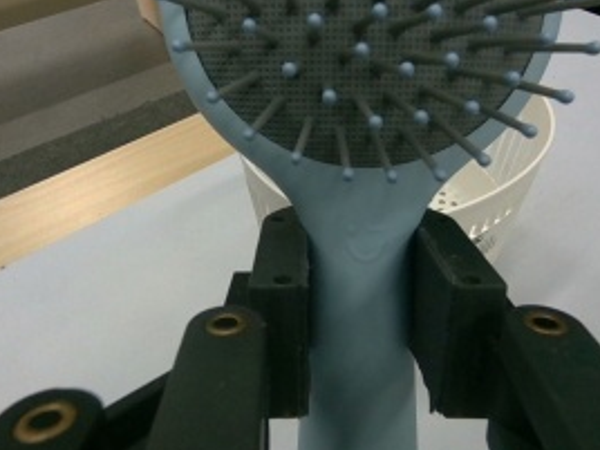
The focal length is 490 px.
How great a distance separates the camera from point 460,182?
34.0cm

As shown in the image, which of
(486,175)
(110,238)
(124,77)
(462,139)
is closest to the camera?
(462,139)

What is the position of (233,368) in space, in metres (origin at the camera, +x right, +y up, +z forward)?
(-0.008, -0.018, 0.063)

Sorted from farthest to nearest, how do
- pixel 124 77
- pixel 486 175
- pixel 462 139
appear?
pixel 124 77 → pixel 486 175 → pixel 462 139

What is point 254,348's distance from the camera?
0.07m

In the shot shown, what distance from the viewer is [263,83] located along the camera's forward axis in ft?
0.27

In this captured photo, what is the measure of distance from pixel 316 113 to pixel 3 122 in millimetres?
1869

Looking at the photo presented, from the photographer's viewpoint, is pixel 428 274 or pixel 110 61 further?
pixel 110 61

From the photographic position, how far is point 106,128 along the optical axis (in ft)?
5.18

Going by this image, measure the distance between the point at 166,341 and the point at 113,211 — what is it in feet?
0.48

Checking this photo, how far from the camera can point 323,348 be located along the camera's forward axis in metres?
0.10

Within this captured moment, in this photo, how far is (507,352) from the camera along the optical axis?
2.73 inches

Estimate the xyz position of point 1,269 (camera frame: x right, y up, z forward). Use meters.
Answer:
(-0.196, -0.029, 0.325)

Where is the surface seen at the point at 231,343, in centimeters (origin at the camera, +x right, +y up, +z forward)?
(-0.9, -1.6, 6.8)

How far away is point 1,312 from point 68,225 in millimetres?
93

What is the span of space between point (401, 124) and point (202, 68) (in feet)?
0.11

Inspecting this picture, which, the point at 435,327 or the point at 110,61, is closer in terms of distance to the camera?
the point at 435,327

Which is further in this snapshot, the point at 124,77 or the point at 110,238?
the point at 124,77

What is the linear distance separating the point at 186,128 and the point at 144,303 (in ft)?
0.67

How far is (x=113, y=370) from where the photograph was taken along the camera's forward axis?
273 mm

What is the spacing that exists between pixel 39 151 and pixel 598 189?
1571 mm

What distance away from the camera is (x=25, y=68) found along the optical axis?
1.85 meters

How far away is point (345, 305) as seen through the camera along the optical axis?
0.09 m
